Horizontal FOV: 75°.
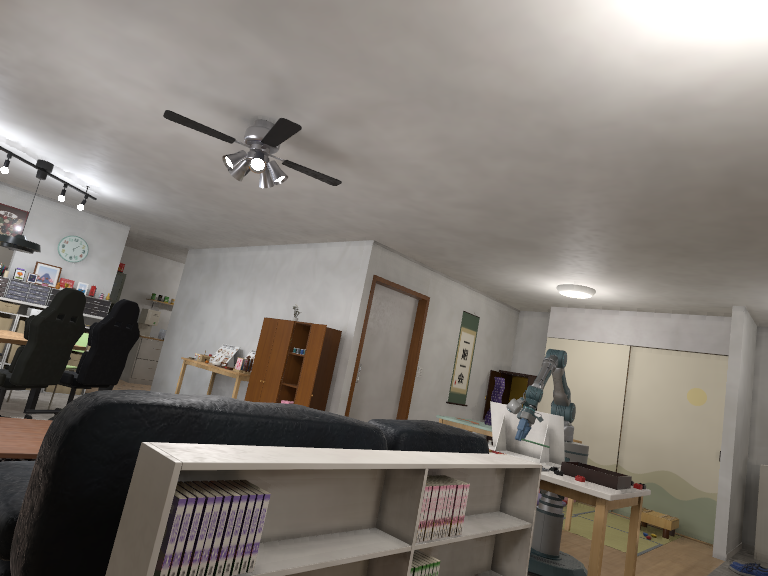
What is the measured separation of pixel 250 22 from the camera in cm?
213.7

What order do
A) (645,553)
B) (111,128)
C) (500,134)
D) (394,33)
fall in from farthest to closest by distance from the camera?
1. (645,553)
2. (111,128)
3. (500,134)
4. (394,33)

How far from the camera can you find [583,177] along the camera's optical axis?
293.1 centimetres

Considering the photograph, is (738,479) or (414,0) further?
(738,479)

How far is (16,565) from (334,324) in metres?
4.211

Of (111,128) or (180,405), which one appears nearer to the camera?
(180,405)

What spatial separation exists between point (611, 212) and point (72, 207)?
6.565 metres

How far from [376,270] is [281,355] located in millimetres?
1330

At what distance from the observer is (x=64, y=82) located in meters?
3.059

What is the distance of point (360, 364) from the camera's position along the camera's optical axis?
5.322m

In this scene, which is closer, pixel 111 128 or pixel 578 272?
pixel 111 128

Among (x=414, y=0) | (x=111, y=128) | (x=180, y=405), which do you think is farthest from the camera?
(x=111, y=128)

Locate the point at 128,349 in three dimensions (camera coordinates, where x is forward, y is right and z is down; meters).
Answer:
(4.796, -2.469, 0.594)

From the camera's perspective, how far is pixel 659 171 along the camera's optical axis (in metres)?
2.688

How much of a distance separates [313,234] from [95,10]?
3.391 metres

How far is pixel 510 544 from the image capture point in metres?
2.180

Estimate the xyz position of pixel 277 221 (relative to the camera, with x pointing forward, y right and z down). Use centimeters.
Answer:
(531.0, -113.9, -71.1)

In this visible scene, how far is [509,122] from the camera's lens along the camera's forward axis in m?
2.506

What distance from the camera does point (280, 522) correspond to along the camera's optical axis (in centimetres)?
137.3

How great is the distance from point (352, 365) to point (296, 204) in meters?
1.724

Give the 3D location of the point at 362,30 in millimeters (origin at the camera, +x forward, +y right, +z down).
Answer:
(2045, -89, -1061)

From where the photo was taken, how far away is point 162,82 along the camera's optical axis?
9.228ft

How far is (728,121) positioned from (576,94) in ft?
2.173
